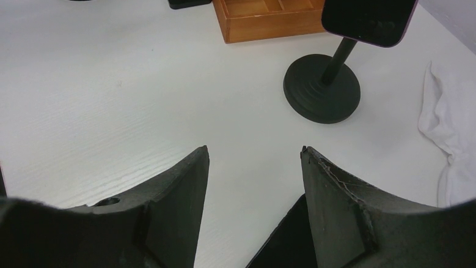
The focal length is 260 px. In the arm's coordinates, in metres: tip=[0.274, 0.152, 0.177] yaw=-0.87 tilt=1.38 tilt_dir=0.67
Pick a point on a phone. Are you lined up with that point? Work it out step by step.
Phone: pixel (371, 0)
Spot straight below the gripper: (233, 206)
Gap right in the picture ≈ 0.089 m
Gap up in the picture ≈ 0.125 m
Picture right, in the arm's axes = (cos(yaw), sin(yaw)) = (cos(-0.87), sin(-0.87)) = (0.645, -0.764)
Picture up, in the arm's axes = (-sin(yaw), cos(yaw)) = (0.764, 0.645)
Move = gap right · picture right + gap up · picture up = 0.089 · (0.645, -0.764) + 0.125 · (0.764, 0.645) = (0.153, 0.013) m
New position = tip + move = (0.274, 0.152) + (0.153, 0.013) = (0.427, 0.165) m
Length of the move = √(0.153² + 0.013²) = 0.154 m
Lined up (within 0.02 m)? 0.154 ≥ 0.02, so no
